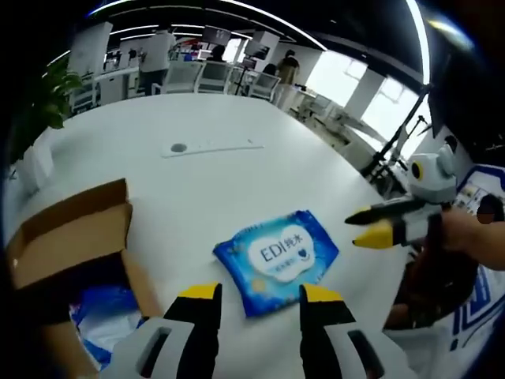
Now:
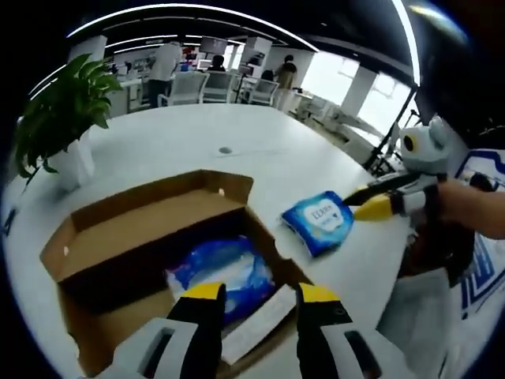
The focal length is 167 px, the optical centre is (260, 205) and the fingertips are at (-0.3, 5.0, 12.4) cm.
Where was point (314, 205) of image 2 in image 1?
[270, 236]
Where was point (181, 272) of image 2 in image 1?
[77, 311]
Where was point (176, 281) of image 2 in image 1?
[72, 319]
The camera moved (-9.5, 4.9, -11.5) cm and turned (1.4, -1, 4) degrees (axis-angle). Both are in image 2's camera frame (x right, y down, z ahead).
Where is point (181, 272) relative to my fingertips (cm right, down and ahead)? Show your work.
Match in image 1: (77, 311)
Lens distortion: too large to triangulate
Depth by eye ≈ 17.5 cm
Right of the camera ≈ -9.6 cm
Down from the camera ≈ 8.0 cm
From the fingertips = (right, down, depth) - fingertips = (-9.6, 8.0, 17.5) - (-0.3, 5.0, 12.4) = (-9.3, 3.0, 5.1) cm
Between the fingers? no
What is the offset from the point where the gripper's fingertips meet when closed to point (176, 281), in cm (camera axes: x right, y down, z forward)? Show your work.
Match in image 1: (72, 319)
Lens distortion: too large to triangulate
Depth by eye ≈ 16.8 cm
Right of the camera ≈ -10.2 cm
Down from the camera ≈ 9.1 cm
From the fingertips = (right, down, depth) - fingertips = (-10.2, 9.1, 16.8) - (-0.3, 5.0, 12.4) = (-9.9, 4.1, 4.4) cm
Between the fingers? no
